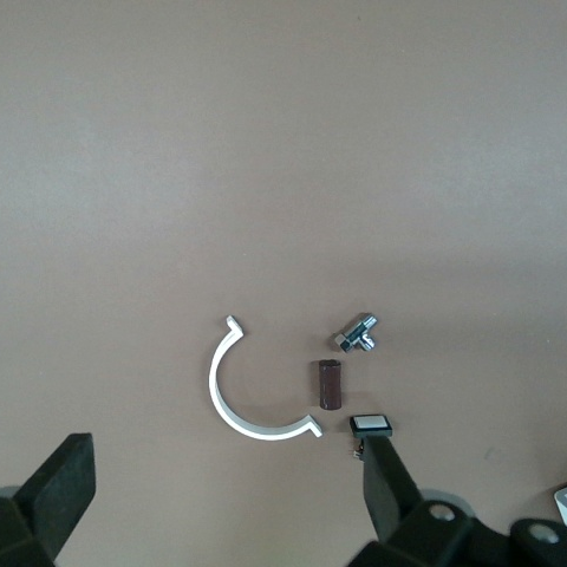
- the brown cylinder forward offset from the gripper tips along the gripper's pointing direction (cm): 42.2
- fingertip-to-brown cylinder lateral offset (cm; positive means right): 10.1
